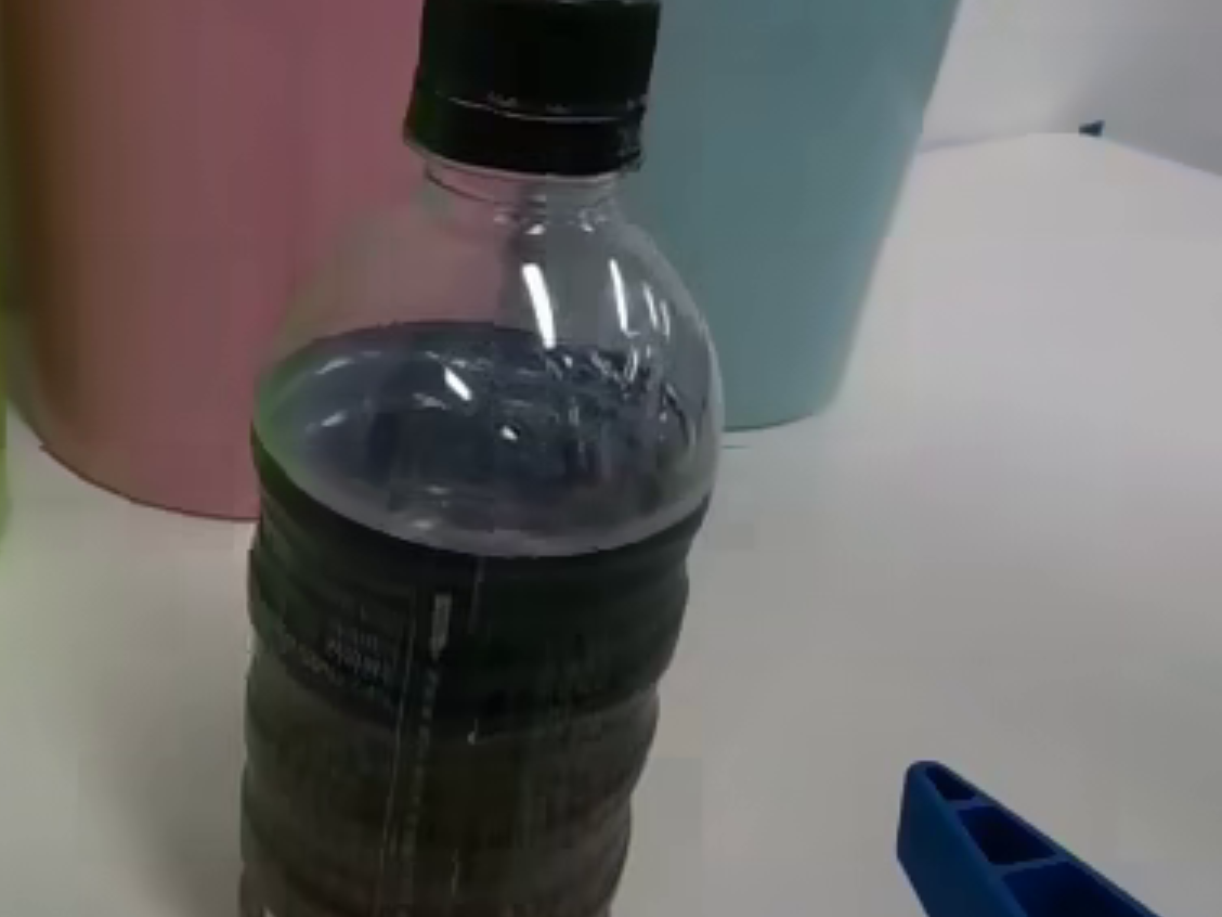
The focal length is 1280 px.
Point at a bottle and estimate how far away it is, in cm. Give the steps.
Position in the image: (485, 642)
Endpoints: (257, 475), (687, 576)
Size in pixels = √((687 - 257)² + (576 - 475)²) = 442 px
True size ≈ 6.3 cm
Depth = focal length · true size / size in pixels = 1280 · 6.3 / 442 = 18.2 cm
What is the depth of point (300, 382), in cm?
17.4
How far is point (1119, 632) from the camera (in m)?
0.36
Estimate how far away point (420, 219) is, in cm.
17.2
